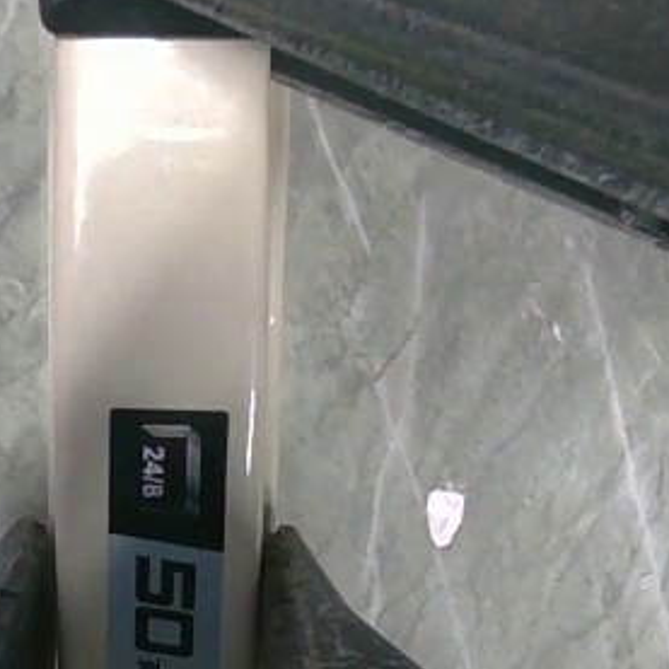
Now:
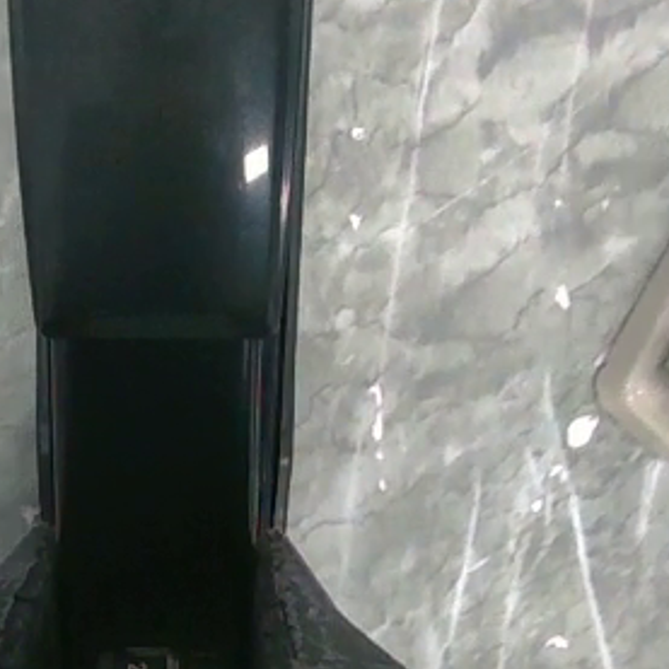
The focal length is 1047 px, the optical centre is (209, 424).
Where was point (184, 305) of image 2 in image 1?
moved
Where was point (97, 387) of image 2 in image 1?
moved
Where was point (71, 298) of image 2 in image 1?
moved
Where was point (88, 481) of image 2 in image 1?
moved
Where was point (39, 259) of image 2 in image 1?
moved
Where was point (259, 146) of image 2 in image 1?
moved
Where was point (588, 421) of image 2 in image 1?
out of view
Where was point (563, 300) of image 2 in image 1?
out of view
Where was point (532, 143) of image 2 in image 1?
out of view
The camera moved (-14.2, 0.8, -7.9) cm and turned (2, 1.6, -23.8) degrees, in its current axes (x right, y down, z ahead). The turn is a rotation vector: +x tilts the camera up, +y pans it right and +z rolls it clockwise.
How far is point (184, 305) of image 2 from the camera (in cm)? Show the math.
In image 1: it moved, so can't triangulate
Estimated depth ≈ 10.4 cm
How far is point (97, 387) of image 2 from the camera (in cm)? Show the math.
In image 1: it moved, so can't triangulate
Estimated depth ≈ 11.0 cm
